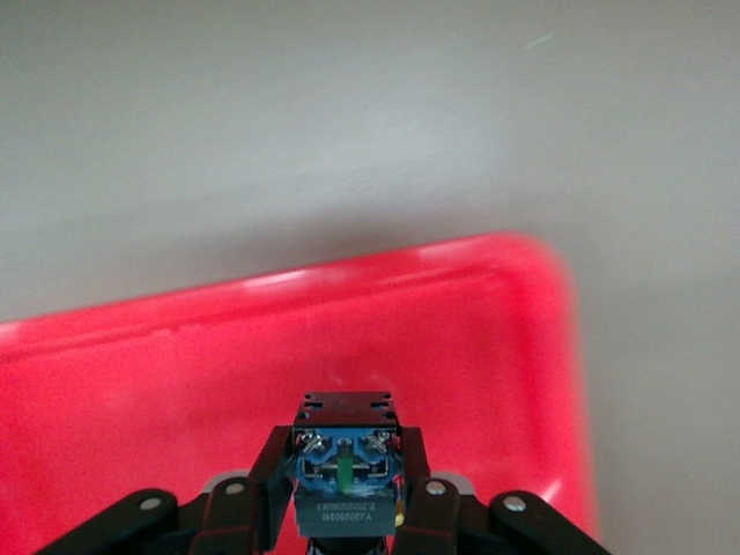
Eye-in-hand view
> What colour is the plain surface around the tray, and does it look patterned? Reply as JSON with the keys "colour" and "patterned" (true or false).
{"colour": "grey", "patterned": false}
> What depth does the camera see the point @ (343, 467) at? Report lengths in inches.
5.3
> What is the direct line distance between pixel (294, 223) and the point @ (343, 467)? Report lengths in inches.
5.2
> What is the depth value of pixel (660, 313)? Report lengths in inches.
9.8
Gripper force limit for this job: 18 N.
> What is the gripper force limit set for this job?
The gripper force limit is 18 N.
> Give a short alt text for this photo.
Gripper holding a blue relay-like component over a red tray
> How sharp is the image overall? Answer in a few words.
Somewhat soft and grainy
